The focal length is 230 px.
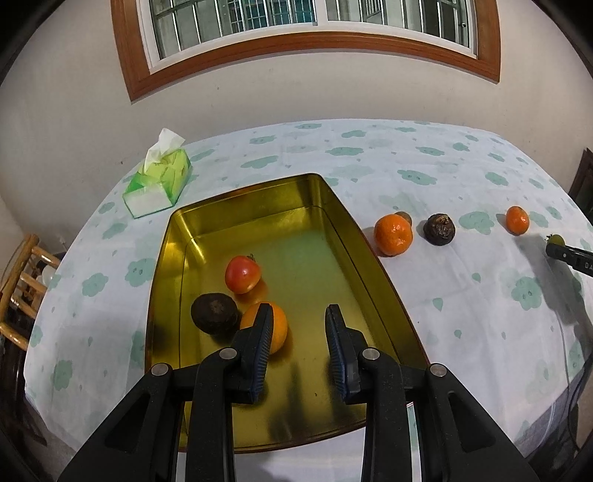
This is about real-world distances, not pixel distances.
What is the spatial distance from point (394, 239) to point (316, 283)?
8.3cm

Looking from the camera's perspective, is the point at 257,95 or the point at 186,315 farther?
the point at 257,95

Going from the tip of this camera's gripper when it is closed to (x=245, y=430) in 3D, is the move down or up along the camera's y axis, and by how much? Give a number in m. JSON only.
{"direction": "down", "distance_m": 0.094}

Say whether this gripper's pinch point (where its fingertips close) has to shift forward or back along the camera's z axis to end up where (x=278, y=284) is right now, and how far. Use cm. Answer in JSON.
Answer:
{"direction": "forward", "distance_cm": 7.9}

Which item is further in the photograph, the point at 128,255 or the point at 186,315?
the point at 128,255

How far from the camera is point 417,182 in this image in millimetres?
301

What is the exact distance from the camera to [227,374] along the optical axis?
2.67 inches

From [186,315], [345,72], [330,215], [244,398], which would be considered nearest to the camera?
[244,398]

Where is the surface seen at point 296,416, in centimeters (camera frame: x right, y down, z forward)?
(-0.1, 11.6, 13.0)

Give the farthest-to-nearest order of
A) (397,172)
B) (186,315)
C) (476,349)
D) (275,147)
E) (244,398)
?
(275,147)
(397,172)
(186,315)
(476,349)
(244,398)

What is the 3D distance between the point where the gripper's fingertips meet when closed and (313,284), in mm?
76

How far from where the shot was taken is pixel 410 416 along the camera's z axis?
11.8cm

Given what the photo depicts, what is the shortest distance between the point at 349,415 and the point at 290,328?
8.5 cm

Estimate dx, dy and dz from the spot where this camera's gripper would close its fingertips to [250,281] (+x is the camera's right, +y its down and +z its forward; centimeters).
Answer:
(-4.0, -0.9, 6.4)

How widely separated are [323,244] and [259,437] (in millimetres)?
189

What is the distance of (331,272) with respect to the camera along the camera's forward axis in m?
0.21

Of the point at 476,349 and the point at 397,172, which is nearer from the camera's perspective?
the point at 476,349

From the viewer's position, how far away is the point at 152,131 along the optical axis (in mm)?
683

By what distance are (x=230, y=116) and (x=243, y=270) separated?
0.73m

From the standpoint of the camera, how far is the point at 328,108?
2.228 ft

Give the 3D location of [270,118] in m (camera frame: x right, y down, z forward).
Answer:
(-0.094, -0.468, 0.704)

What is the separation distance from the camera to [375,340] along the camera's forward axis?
0.16 m

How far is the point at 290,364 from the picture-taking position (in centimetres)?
15.8

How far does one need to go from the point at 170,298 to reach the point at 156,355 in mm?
63

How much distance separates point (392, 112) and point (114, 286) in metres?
0.92

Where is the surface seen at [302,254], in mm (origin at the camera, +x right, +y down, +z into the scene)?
(5, 3, 230)

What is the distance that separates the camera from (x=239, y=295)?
205mm
